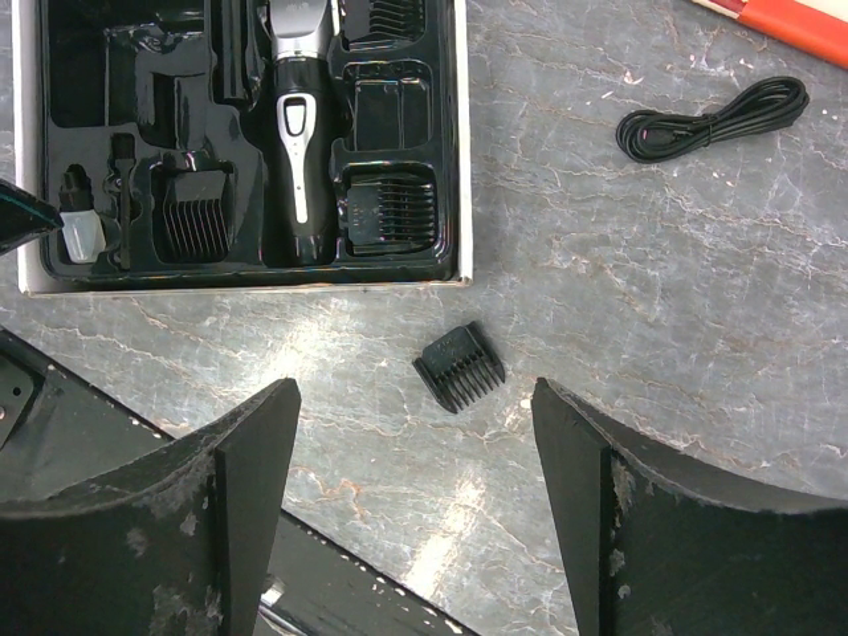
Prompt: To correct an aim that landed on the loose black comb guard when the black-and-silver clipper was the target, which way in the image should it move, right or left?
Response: left

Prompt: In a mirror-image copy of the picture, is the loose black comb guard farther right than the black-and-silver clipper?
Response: no

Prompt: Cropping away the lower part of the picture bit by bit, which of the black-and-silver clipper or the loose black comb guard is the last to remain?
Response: the black-and-silver clipper

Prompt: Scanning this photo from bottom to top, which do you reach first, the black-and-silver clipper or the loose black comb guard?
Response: the loose black comb guard

